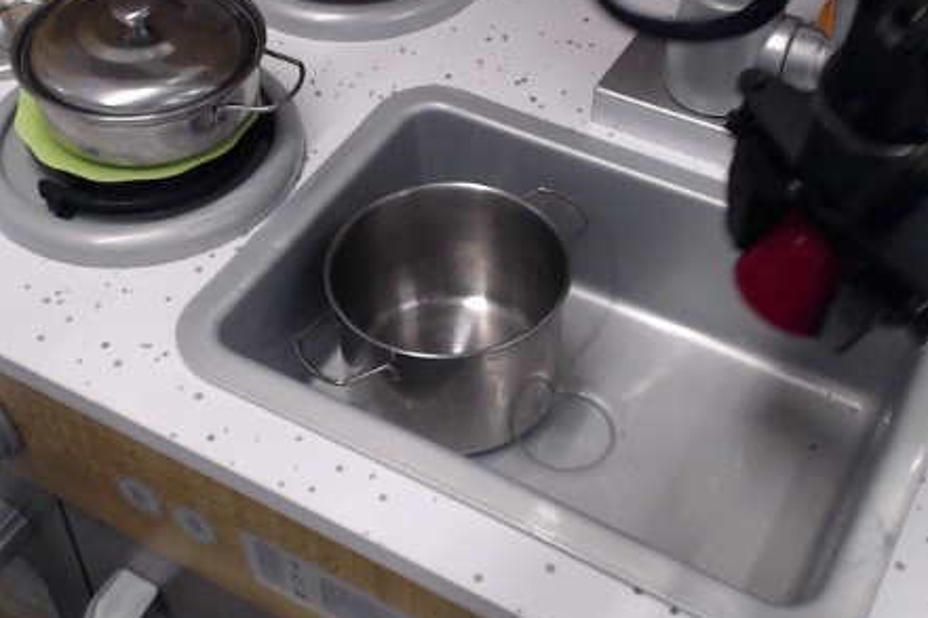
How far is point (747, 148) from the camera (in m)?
0.43
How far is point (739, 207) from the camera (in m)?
0.45
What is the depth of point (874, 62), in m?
0.35
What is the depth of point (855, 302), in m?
0.41
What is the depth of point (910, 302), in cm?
40.4
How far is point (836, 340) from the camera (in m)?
0.44
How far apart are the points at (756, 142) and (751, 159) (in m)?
0.007
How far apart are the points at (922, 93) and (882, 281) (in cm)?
8.0
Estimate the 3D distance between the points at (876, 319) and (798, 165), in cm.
5.5
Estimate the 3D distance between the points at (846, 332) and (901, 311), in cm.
2.3
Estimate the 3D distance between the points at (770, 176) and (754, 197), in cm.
1.0
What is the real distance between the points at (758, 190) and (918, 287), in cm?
6.3
